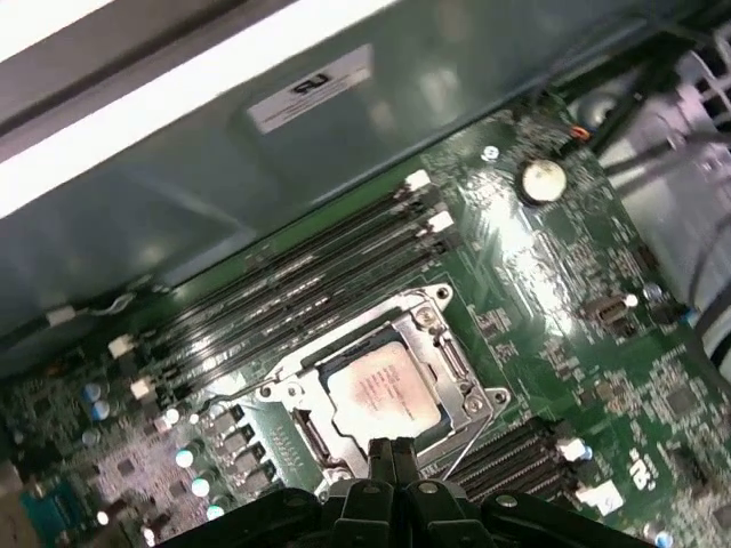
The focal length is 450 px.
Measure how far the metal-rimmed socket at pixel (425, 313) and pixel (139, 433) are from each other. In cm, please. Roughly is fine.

15 cm

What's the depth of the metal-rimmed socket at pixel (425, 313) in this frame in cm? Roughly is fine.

21 cm

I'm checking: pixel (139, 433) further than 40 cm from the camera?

nope

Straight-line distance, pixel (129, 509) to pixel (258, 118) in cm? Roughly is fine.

20 cm

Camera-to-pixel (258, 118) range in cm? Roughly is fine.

10 cm

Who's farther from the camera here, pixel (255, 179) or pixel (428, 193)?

pixel (428, 193)

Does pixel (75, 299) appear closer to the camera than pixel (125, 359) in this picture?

yep

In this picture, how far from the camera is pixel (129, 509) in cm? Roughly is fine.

21 cm

